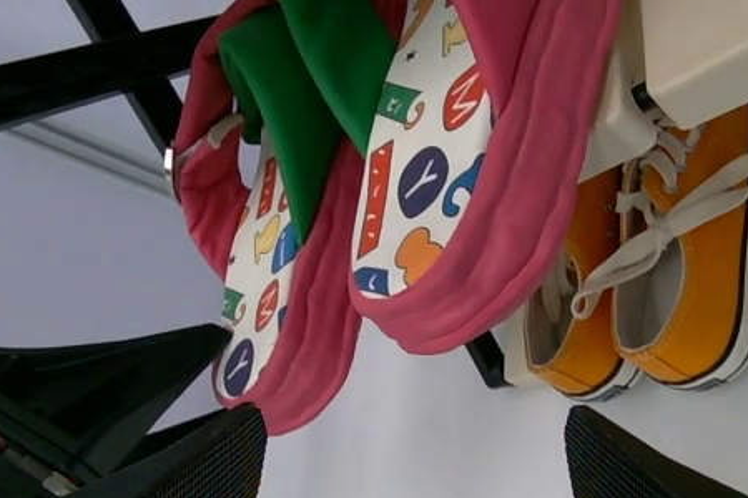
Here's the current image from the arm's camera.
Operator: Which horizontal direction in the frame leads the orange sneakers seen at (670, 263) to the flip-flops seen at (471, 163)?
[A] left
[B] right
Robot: A
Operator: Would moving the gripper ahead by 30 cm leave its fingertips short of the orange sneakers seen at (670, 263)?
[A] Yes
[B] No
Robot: B
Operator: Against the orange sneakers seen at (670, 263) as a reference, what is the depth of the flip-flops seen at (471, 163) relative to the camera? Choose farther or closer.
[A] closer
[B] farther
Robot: A
